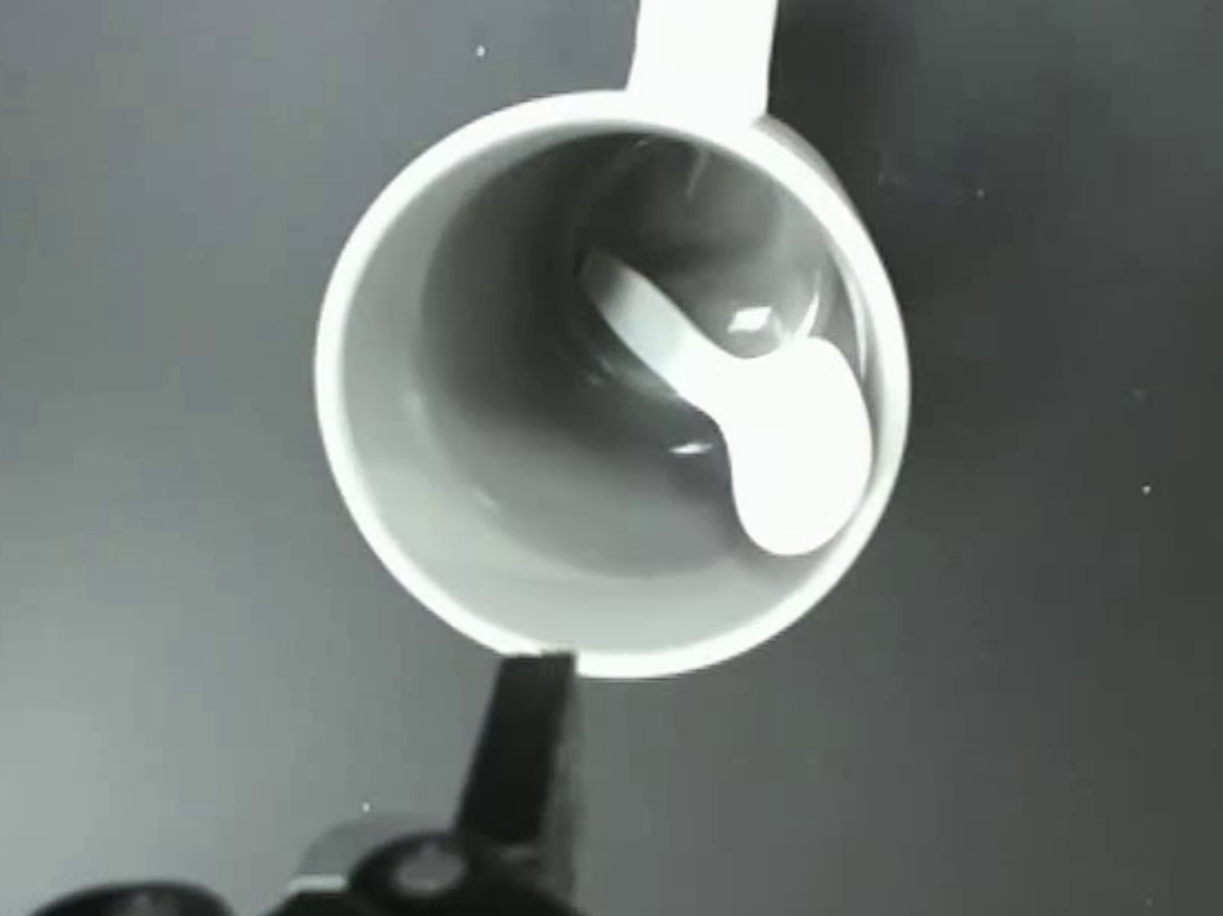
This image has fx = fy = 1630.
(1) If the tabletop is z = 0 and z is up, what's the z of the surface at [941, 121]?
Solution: 0.0cm.
